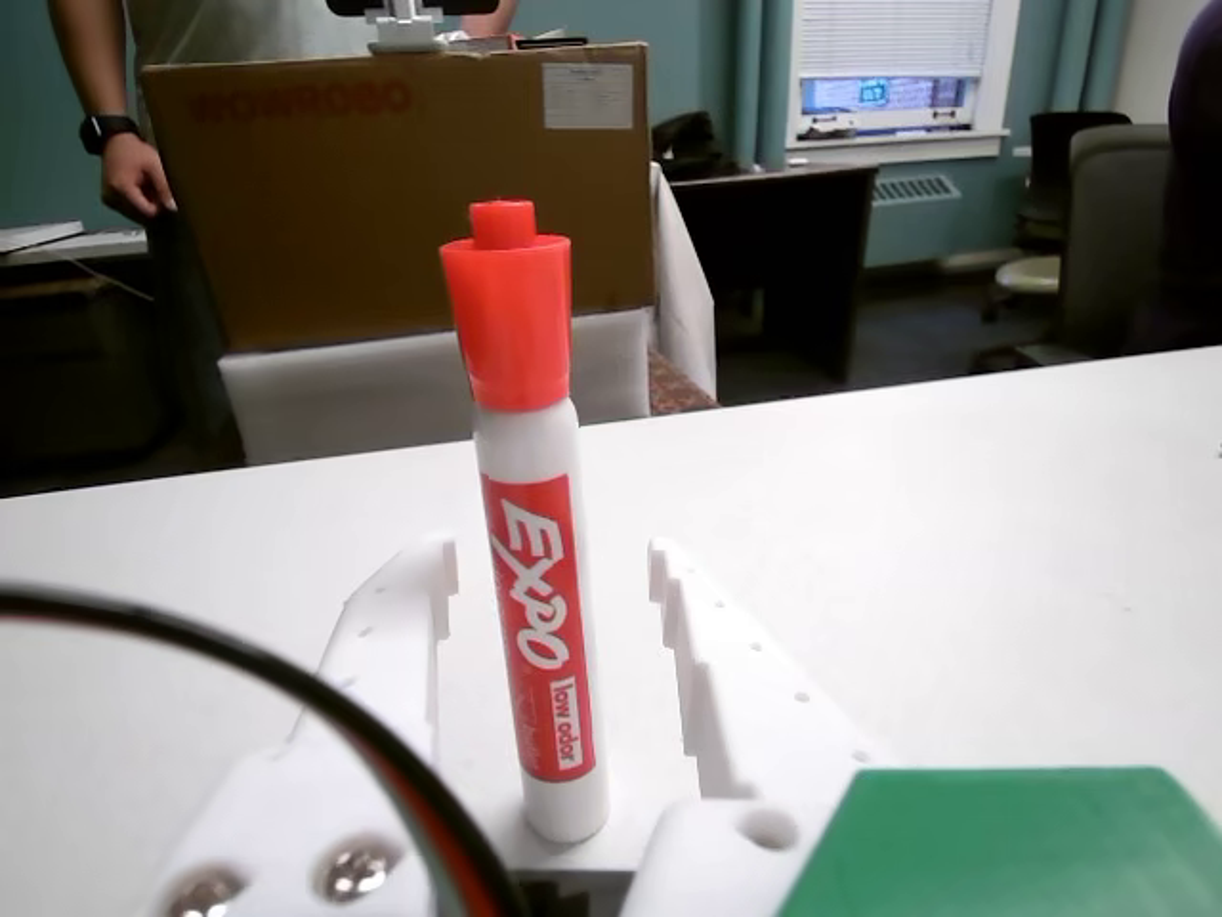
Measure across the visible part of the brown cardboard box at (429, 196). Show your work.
Actual size ≈ 38.4 cm
Opposite edges: (181, 210), (649, 184)
Size in pixels = √((649 − 181)² + (210 − 184)²) = 469 px
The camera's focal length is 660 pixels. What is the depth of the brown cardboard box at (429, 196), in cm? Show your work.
Depth = focal length × actual size / size in pixels = 660 × 38.4 / 469 = 54.0 cm
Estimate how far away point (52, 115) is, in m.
2.18
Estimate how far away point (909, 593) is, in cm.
20.5
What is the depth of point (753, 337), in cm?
280.9
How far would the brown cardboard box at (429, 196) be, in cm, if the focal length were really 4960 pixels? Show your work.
Depth = focal length × actual size / size in pixels = 4960 × 38.4 / 469 = 406.1 cm
